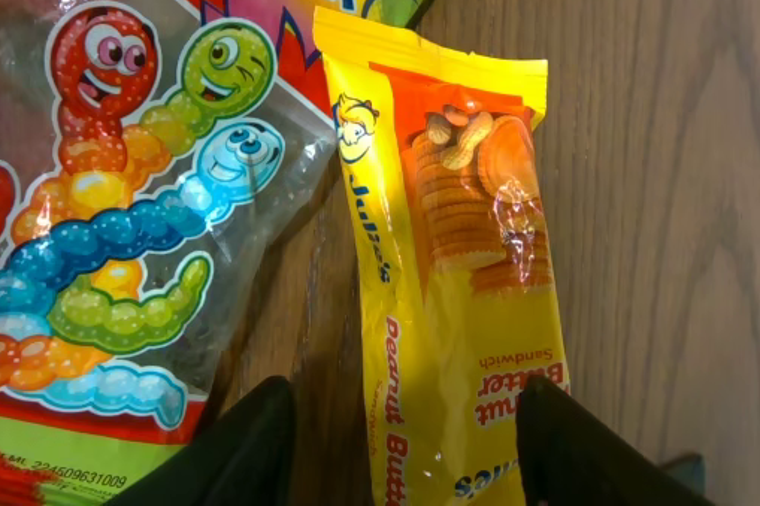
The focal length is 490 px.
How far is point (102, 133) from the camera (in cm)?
8.3
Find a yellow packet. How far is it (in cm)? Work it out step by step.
Location: (439, 108)
Opposite edges: (359, 260), (547, 247)
Apparent span = √((547 - 359)² + (260 - 247)²) = 188 px
Real span ≈ 4.2 cm
Distance = focal length × real span / apparent span = 490 × 4.2 / 188 = 10.9 cm
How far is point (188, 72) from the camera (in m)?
0.089
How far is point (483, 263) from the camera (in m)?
0.102
